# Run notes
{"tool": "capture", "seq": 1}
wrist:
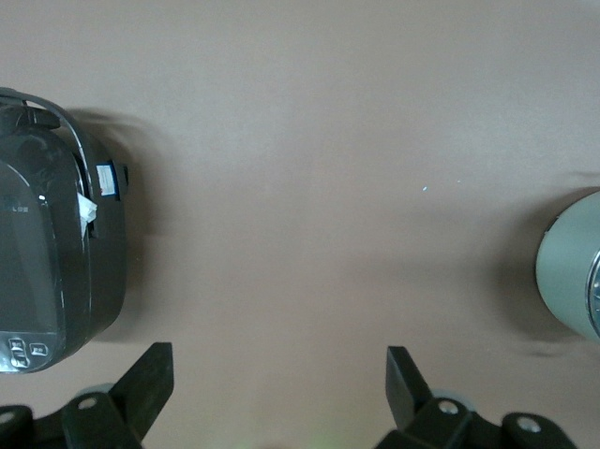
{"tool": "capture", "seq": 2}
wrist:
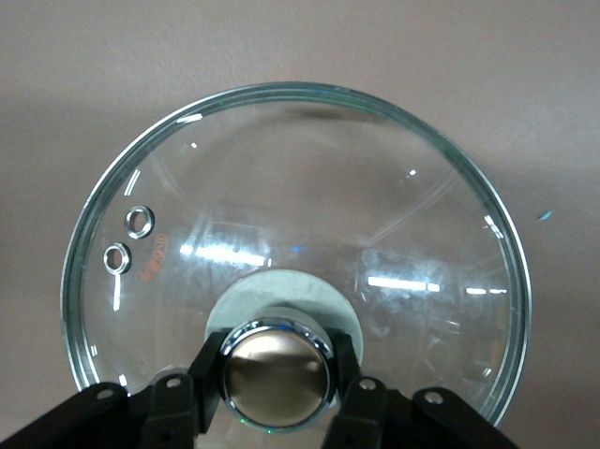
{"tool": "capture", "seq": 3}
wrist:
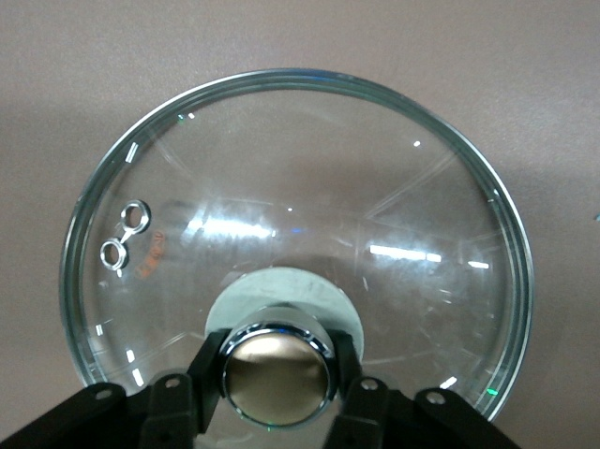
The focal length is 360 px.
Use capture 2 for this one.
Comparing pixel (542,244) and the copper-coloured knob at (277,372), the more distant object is pixel (542,244).
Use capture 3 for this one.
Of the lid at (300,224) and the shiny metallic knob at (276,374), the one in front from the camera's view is the shiny metallic knob.
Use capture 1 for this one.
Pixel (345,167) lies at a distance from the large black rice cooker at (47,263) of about 445 millimetres.
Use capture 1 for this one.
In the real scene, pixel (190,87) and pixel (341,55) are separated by 250 millimetres, point to point.
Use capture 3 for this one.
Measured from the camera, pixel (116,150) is 183 millimetres away.
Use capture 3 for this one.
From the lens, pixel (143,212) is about 188 millimetres away.
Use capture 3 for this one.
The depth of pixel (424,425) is 103 millimetres.
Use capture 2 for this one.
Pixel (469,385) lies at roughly 220 millimetres from the camera.
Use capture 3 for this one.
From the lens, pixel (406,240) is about 181 millimetres away.
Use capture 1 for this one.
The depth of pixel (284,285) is 642 millimetres.
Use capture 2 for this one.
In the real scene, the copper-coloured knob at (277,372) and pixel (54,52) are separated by 248 millimetres, point to point.
